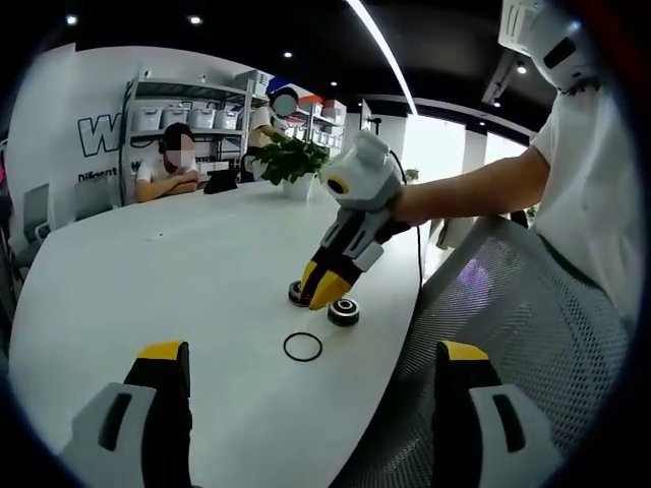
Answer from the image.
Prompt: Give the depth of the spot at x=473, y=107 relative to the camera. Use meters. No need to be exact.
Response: 3.05

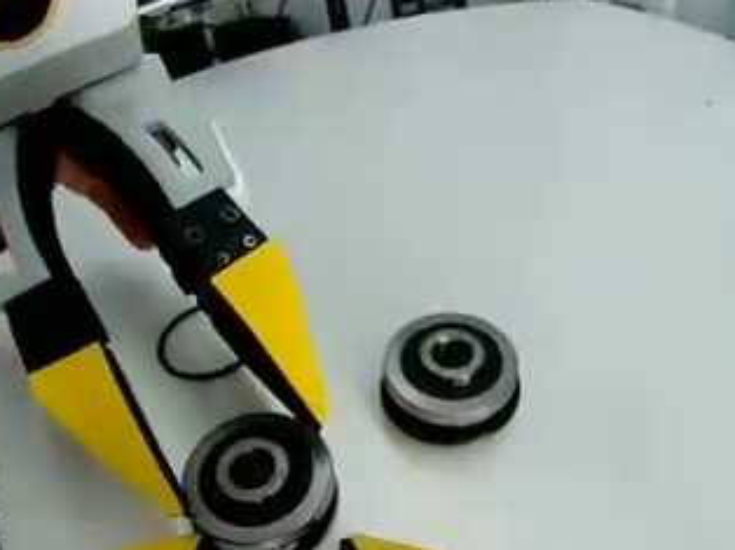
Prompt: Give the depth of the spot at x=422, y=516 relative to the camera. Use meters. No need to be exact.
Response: 0.13

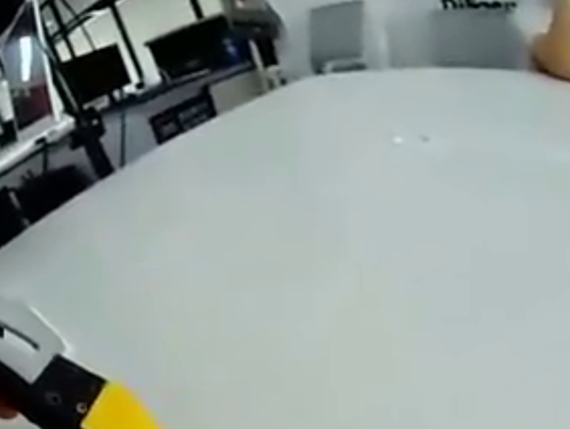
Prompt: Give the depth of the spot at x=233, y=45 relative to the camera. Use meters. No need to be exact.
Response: 2.56

